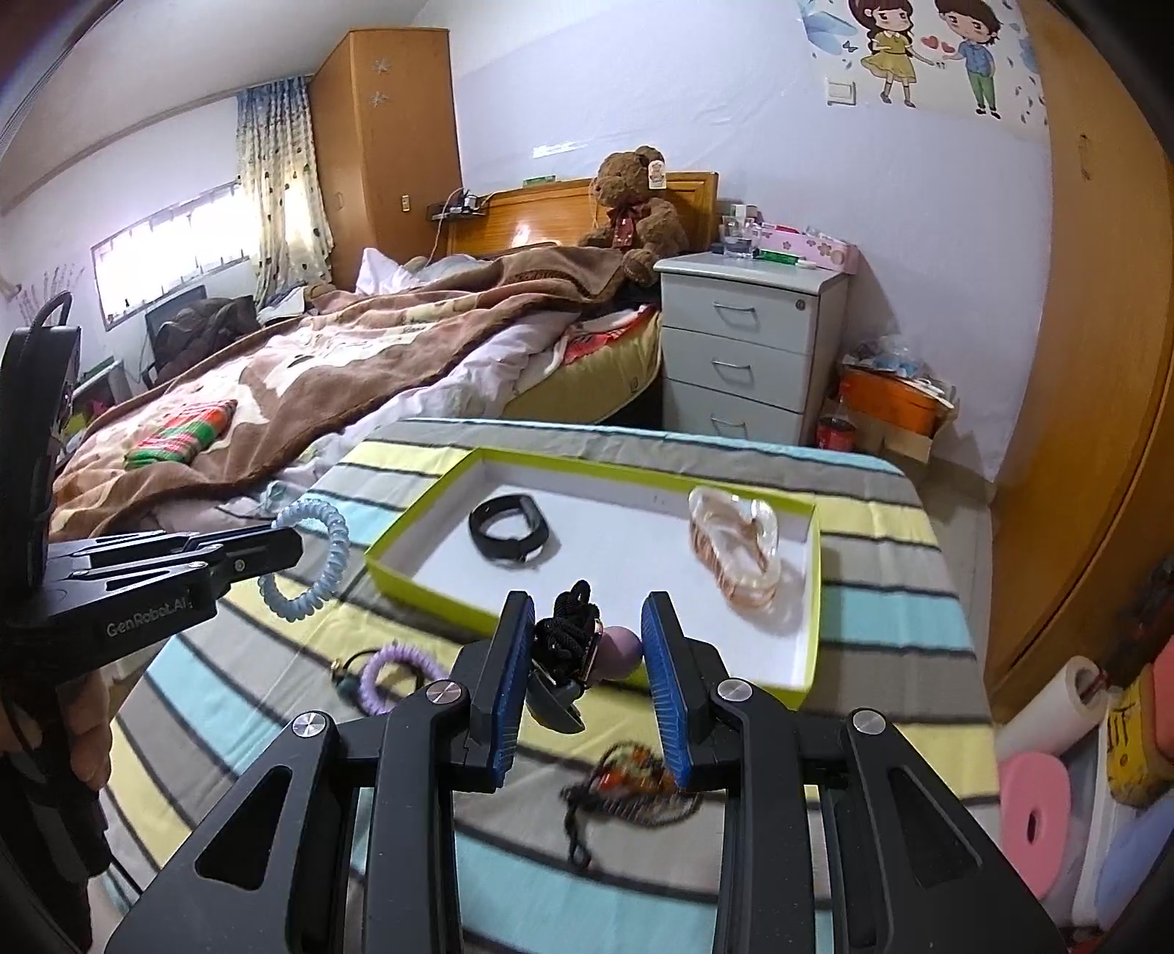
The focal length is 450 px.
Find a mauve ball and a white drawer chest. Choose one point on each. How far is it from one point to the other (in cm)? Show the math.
Mauve ball: pixel (617, 657), depth ≈ 11.6 cm
White drawer chest: pixel (748, 332), depth ≈ 93.1 cm
Offset in the image plane ≈ 54.6 cm
Depth offset = 93.1 - 11.6 = 81.5 cm
Total distance = √(offset in the image plane² + depth offset²) = √(54.6² + 81.5²) = 98.1 cm
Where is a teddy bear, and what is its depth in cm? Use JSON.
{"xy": [646, 227], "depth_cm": 104.8}
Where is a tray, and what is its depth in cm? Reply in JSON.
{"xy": [617, 521], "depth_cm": 33.9}
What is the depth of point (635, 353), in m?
1.070
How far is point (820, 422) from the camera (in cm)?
104.2
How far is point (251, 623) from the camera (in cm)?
26.8
